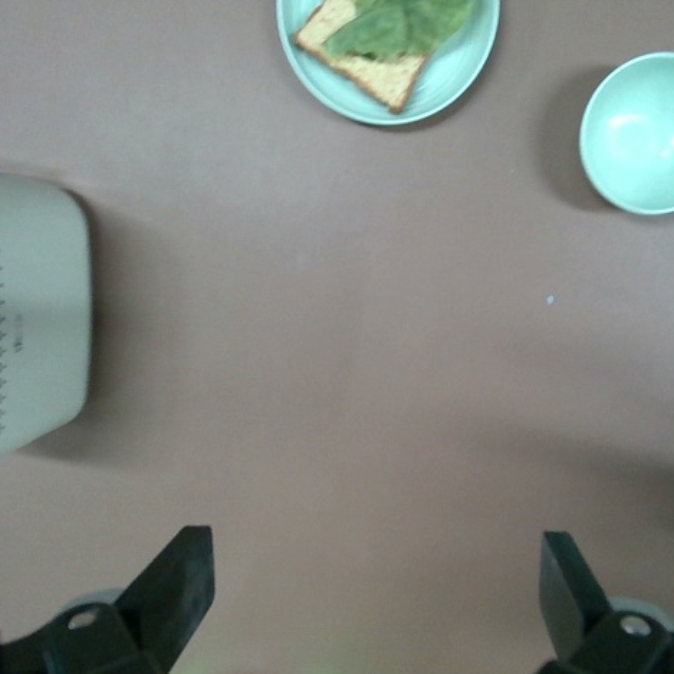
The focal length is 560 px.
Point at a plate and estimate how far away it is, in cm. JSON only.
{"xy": [460, 58], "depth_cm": 52.2}
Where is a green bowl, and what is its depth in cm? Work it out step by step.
Location: (658, 128)
Edges: (658, 53), (658, 213)
Apparent size = 213 - 53 = 160 px
Physical size ~ 13.6 cm
Depth = focal length * physical size / apparent size = 560 * 13.6 / 160 = 47.6 cm
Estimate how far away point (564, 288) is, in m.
0.567
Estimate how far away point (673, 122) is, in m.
0.519
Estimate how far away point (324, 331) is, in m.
0.581
